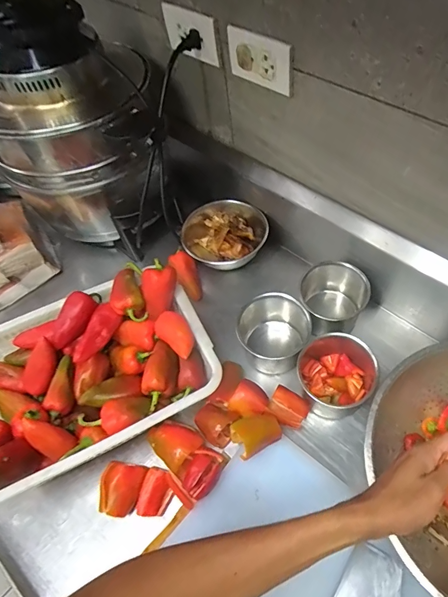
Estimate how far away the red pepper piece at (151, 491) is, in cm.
53.5
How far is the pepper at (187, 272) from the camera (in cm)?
74.3
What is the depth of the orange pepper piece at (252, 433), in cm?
54.2
